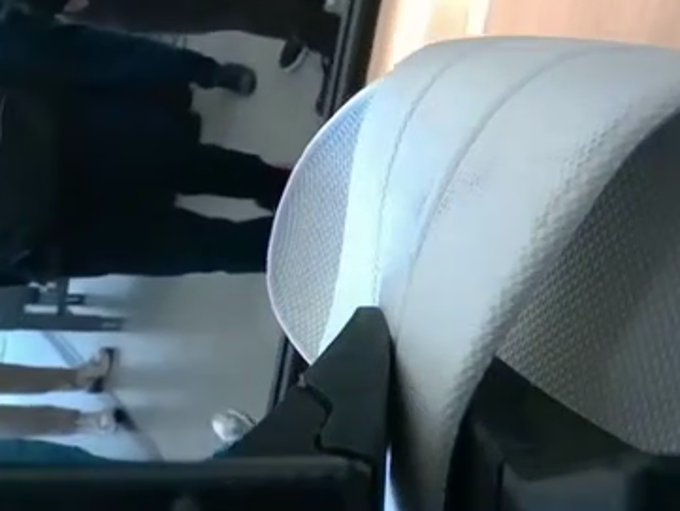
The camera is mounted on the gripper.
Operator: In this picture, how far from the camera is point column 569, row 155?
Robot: Looks like 2.9 inches.
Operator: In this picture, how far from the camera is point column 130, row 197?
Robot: Looks like 53.6 inches.
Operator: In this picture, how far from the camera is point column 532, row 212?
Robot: Looks like 2.9 inches.
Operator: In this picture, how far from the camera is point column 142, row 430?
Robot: Looks like 110.5 inches.
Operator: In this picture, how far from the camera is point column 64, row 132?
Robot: Looks like 42.2 inches.
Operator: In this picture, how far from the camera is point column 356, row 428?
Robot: Looks like 2.5 inches.
